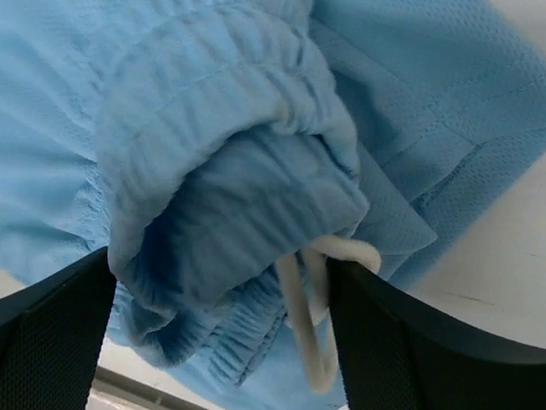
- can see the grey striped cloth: N
- spatial distance the white drawstring at [313, 313] to the spot at [473, 37]: 8.9 cm
